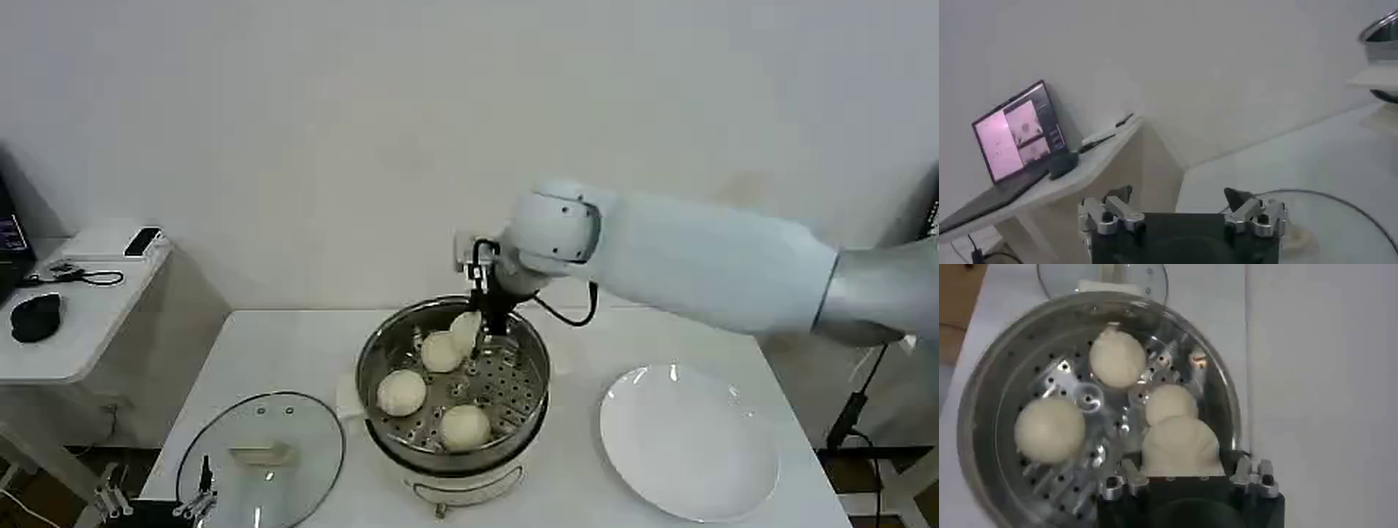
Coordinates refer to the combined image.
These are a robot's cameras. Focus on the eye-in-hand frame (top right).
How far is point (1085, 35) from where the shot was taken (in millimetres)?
659

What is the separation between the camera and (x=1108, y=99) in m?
0.71

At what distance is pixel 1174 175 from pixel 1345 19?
58.3 centimetres

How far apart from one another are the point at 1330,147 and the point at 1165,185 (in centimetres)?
46.3

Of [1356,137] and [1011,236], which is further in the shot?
[1011,236]

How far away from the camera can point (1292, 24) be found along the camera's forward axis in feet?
1.81

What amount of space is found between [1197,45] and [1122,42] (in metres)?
0.21

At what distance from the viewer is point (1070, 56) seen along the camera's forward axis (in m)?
0.69

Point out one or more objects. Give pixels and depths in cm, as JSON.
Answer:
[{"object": "open laptop", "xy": [1014, 135], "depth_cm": 76.4}]

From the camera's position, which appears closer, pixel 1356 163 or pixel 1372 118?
pixel 1372 118

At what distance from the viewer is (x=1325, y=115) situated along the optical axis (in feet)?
1.97

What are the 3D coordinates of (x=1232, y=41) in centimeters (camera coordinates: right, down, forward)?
(15.9, -23.3, 59.1)

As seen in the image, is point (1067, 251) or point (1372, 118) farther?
point (1067, 251)

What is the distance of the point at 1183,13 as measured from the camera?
0.59 meters

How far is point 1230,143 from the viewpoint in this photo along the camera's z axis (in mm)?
678

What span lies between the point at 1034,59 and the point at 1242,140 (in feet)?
2.17

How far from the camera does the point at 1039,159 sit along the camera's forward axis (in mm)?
736

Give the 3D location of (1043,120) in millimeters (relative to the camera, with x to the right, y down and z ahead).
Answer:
(-389, -46, 728)
